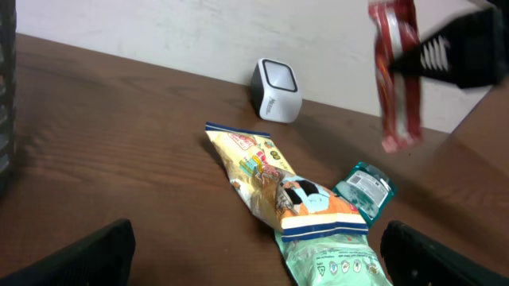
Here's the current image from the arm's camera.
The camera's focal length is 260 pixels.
Operator: Does the red packet at pixel [391, 13] lie on the left-hand or right-hand side of the gripper?
Robot: Right.
Operator: Work out how far the gripper fingertips are from the white barcode scanner at pixel [276, 98]. In meters, please.
Robot: About 0.414 m.
Operator: Determine the left-right offset of the small teal packet at pixel [368, 190] from the fingertips. In meters, please.
Robot: 0.165 m to the right.
Operator: What's the forward offset of the small teal packet at pixel [368, 190] from the fingertips along the tool axis (meters)?
Robot: About 0.239 m.
Operator: Where does the red packet at pixel [391, 13] lie vertically with respect to the gripper's line of approach, according to the wrist camera (meters)?
Robot: 0.077 m up.
Operator: Looking down the gripper's axis, how far ahead of the tips is the red packet at pixel [391, 13] (meters)?
Robot: About 0.235 m.
